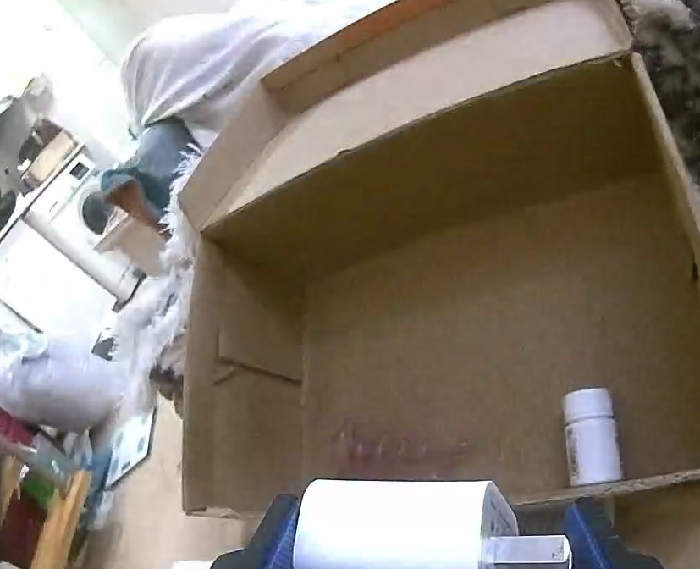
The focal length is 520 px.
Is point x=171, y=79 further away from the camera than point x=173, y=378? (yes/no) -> yes
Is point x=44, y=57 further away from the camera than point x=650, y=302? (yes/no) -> yes
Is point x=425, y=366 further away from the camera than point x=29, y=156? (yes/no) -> no
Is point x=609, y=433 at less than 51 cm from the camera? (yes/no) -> yes
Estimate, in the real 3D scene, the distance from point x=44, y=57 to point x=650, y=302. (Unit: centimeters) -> 366 cm
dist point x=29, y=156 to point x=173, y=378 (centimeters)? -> 316 cm
